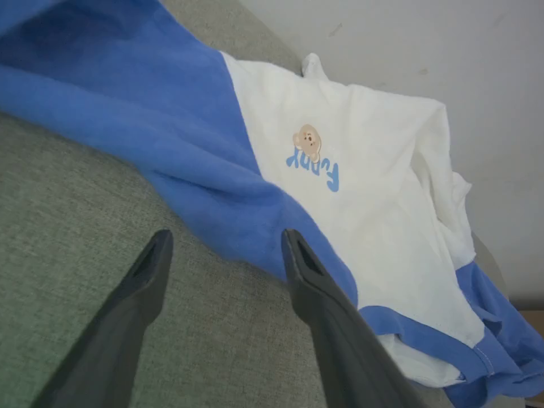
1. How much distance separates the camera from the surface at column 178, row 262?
12.5 cm
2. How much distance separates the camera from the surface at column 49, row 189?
9.9 cm
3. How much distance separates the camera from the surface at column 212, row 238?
13.2 cm
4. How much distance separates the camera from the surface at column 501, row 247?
66.9 cm
